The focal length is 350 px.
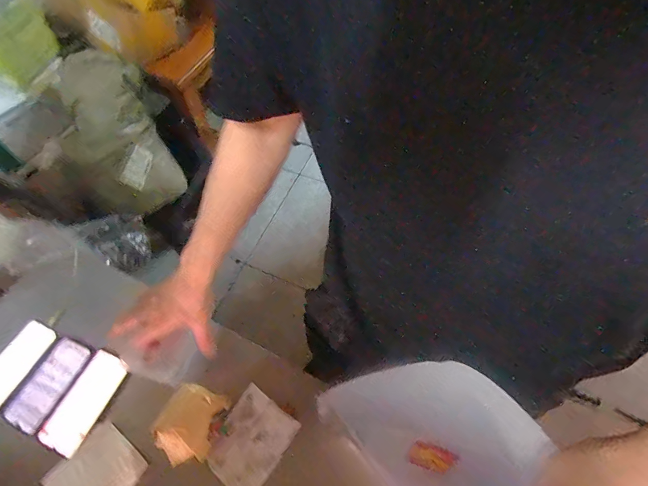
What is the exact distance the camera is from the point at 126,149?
1036mm

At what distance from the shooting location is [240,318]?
0.54 m

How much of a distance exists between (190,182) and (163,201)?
0.13 m

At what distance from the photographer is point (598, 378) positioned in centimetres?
31.0

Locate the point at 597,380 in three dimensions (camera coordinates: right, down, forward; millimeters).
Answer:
(230, 116, 310)

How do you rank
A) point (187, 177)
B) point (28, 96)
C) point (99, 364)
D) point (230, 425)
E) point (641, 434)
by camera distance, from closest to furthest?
point (641, 434) → point (230, 425) → point (99, 364) → point (28, 96) → point (187, 177)

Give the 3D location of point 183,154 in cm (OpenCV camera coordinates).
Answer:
(-52.5, -32.7, 125.3)

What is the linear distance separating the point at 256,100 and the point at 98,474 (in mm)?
609

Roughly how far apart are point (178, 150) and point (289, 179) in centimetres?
90.0

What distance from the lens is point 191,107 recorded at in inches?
48.08

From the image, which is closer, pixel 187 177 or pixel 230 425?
pixel 230 425

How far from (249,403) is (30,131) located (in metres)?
0.97

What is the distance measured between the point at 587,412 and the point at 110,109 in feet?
3.88

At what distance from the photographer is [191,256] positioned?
496mm

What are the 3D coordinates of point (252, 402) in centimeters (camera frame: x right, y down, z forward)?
(-12.2, 26.6, 58.2)

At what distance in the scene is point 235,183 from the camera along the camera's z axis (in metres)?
0.47

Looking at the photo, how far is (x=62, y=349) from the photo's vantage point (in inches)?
25.00

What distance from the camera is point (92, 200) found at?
966 millimetres

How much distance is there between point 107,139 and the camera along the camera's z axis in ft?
3.17

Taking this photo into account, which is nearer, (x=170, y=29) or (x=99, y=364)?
(x=99, y=364)

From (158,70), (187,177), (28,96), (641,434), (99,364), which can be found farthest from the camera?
(187,177)

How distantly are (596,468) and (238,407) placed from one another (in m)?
0.47

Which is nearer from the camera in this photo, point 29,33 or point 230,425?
point 230,425
